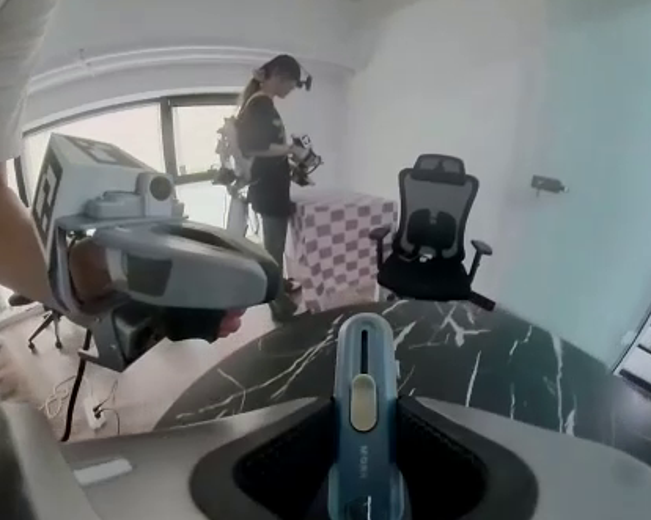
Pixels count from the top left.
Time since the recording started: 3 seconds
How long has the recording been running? The recording has been running for 3 seconds.
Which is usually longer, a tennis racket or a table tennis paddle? A tennis racket
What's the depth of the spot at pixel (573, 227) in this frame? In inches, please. 37.0in.
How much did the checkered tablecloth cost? I can't tell the tablecloth's price from the photo.
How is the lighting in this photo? Bright, with daylight from the windows
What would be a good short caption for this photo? Gripper view of a bright room with a marble-patterned table
